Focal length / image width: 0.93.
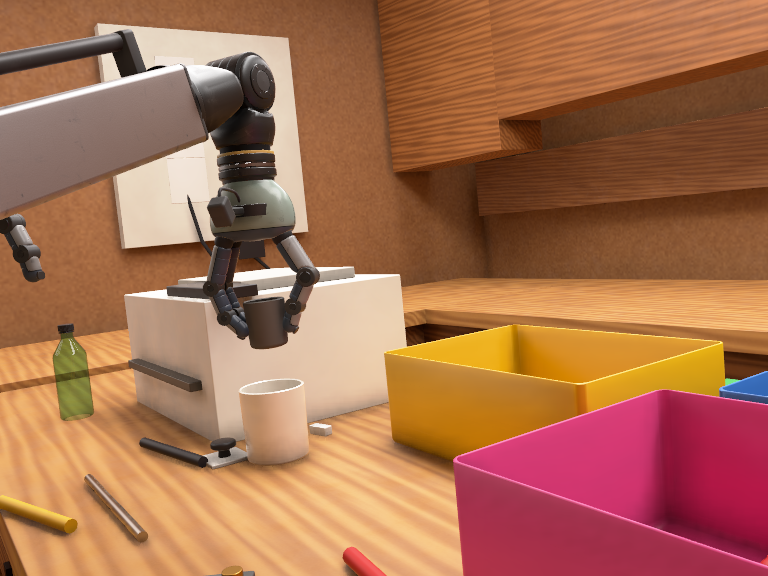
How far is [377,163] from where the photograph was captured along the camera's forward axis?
11.408ft

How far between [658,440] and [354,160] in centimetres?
286.5

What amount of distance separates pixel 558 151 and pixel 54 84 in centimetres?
209.2

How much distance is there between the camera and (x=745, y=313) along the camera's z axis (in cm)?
171.2

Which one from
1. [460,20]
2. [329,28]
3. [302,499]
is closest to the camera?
[302,499]

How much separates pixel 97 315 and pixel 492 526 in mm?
2562

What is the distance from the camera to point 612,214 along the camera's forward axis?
3.169 m

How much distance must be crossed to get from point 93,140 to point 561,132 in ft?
10.024

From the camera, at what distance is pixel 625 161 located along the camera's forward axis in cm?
293.9

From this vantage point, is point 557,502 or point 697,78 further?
point 697,78

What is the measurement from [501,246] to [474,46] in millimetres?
1172

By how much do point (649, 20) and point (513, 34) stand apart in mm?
604

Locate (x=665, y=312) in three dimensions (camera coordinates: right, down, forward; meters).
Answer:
(0.724, 0.063, 1.845)

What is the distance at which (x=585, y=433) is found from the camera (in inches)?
24.00

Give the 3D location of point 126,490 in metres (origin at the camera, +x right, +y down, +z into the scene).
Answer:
(-0.331, 0.260, 0.922)

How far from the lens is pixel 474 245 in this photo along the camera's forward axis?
3831 millimetres

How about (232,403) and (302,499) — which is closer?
(302,499)

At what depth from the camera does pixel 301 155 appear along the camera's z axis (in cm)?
324.7

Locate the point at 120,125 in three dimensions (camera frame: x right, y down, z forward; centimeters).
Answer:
(-20.9, -12.9, 56.9)

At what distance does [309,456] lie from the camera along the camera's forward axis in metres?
0.991

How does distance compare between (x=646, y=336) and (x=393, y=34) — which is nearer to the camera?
(x=646, y=336)

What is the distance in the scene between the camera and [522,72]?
8.952 ft

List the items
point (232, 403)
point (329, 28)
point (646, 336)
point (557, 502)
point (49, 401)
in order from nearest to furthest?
point (557, 502) → point (646, 336) → point (232, 403) → point (49, 401) → point (329, 28)
